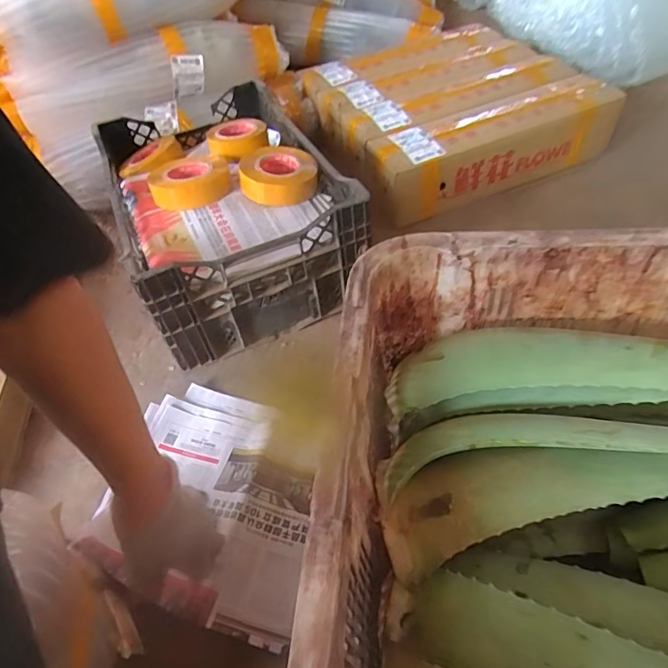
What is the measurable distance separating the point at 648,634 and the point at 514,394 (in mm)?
214

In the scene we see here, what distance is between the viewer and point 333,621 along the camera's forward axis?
264 millimetres

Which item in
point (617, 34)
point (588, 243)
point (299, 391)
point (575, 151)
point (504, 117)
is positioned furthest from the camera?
point (617, 34)

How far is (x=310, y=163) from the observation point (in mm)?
920

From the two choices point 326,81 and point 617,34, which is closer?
point 326,81

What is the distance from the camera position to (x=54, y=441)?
0.803 m

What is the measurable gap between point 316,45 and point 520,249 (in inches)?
56.54

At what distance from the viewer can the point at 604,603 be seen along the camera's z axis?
1.312 ft

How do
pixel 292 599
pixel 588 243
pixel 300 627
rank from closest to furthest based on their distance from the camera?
pixel 300 627 → pixel 588 243 → pixel 292 599

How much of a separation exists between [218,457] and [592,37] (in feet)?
5.439

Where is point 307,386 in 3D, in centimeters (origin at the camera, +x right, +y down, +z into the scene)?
(-4.6, 9.2, 83.5)

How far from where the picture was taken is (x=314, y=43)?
62.01 inches

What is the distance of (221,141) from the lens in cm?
97.1

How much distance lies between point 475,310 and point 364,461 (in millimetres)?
221

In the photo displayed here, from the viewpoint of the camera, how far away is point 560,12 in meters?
1.532

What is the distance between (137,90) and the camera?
1.169 meters

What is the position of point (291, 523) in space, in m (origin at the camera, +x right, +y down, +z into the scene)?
(-0.060, 0.266, 0.664)

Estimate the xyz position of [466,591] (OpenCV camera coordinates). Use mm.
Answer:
(111, 217, 399)

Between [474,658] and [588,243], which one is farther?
[588,243]

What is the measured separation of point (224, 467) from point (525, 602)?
0.473 meters

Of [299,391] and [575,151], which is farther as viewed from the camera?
[575,151]

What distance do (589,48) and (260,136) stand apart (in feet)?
3.859

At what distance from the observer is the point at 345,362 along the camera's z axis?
392mm
